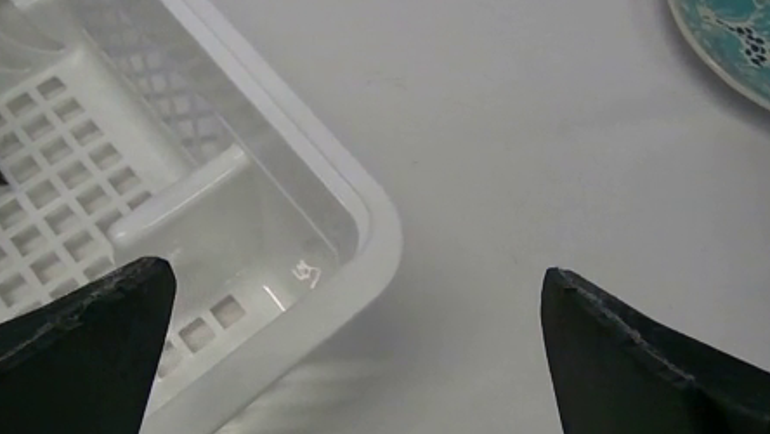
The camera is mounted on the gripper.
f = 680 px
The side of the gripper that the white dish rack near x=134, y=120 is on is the left.
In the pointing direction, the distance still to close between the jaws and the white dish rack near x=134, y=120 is 21 centimetres.
